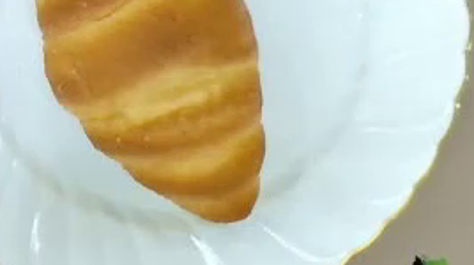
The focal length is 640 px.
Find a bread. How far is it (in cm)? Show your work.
Location: (145, 25)
Opposite edges: (44, 37), (245, 9)
Span in pixels = √((245 − 44)² + (37 − 9)²) = 203 px
Physical span ≈ 6.5 cm
Distance from the camera = focal length × physical span / span in pixels = 640 × 6.5 / 203 = 20.5 cm
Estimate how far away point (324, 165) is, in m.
0.24
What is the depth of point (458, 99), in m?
0.25
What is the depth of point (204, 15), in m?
0.19
